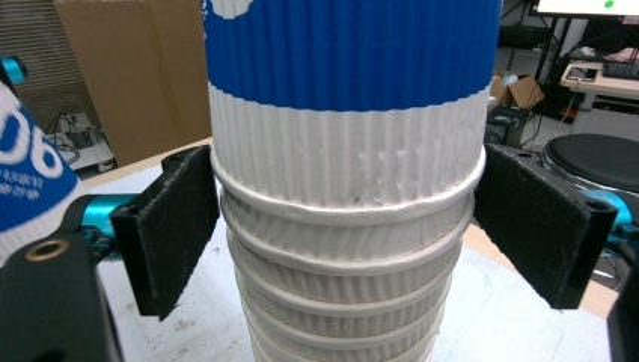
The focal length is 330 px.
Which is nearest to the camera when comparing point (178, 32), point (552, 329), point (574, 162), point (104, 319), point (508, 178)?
point (104, 319)

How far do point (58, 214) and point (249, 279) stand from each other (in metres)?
0.168

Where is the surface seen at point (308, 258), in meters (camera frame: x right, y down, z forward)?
(-0.002, 0.016, 0.067)

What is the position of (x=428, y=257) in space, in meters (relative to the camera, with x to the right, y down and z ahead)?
(0.023, 0.016, 0.069)

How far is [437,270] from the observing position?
0.076m

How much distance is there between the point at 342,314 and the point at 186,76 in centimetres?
210.3

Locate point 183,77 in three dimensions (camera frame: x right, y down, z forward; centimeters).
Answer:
(-79.5, -60.0, 190.7)

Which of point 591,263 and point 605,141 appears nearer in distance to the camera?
point 591,263

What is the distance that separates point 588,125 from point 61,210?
180.5 centimetres

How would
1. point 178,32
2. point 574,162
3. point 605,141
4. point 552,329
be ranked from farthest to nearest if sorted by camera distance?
point 178,32 > point 605,141 > point 574,162 > point 552,329

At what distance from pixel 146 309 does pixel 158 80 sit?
2.049 m

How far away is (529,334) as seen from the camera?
1.097 ft

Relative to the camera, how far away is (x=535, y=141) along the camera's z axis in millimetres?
1961

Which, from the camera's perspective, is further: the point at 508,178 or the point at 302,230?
the point at 508,178

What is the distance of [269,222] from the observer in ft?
0.219

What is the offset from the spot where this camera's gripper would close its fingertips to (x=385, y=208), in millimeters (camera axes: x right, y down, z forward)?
(3, -1, -52)

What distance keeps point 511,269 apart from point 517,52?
2.896 metres

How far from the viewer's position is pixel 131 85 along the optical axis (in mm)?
1766

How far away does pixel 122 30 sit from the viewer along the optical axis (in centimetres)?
164.7

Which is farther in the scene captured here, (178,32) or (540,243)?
(178,32)

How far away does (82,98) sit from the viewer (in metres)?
2.372

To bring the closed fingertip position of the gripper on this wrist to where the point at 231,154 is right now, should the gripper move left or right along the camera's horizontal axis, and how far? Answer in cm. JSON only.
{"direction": "left", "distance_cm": 2.6}

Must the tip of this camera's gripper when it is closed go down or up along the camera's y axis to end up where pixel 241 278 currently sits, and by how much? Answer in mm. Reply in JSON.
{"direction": "down", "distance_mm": 21}

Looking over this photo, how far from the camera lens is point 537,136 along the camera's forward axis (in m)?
2.028

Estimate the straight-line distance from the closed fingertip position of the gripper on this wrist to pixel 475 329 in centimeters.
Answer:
31.4

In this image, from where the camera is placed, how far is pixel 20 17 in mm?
2580

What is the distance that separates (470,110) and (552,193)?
1.24 inches
